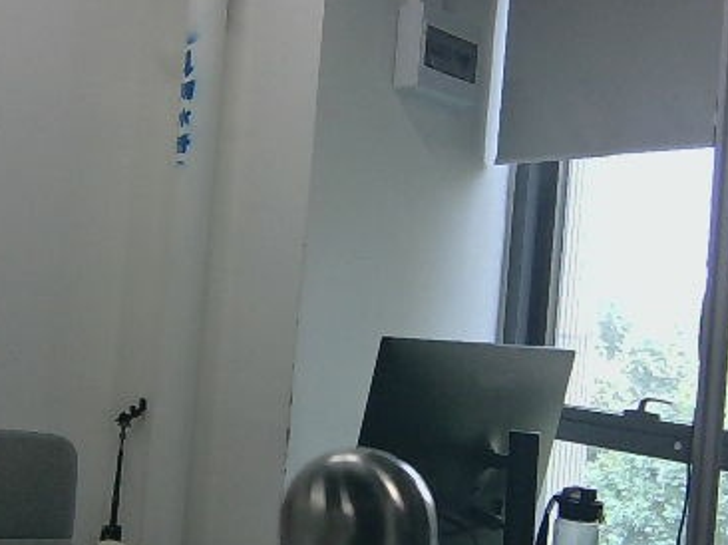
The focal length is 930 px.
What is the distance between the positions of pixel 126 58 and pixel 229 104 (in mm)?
444

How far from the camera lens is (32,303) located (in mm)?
2692

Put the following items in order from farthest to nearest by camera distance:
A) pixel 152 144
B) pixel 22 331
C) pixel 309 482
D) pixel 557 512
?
1. pixel 152 144
2. pixel 22 331
3. pixel 557 512
4. pixel 309 482

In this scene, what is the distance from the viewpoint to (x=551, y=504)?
1.450m

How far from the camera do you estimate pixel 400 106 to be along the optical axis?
8.946 feet

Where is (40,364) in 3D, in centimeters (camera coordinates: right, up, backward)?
(-97.4, -27.9, -272.0)

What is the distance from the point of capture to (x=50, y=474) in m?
2.141

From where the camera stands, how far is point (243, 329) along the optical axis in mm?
2600

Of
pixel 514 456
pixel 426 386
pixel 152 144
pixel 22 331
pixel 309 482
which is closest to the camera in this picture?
pixel 309 482

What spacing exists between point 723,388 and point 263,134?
5.178 ft

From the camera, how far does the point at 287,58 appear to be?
255.0 cm

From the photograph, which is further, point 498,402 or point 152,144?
point 152,144

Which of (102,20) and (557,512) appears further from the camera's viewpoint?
(102,20)

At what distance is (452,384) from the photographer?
1.212 metres

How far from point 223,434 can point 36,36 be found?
4.213 ft

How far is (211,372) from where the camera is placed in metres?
2.674

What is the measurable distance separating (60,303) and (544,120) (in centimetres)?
158.9

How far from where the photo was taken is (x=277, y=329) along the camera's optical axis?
2.520 metres

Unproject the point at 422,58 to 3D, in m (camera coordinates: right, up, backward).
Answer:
(0.165, 0.608, -2.677)

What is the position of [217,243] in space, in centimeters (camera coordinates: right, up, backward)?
(-42.9, 8.5, -269.5)

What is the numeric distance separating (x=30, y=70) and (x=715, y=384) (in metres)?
2.107

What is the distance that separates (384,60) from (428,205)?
459 mm

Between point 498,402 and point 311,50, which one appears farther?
point 311,50
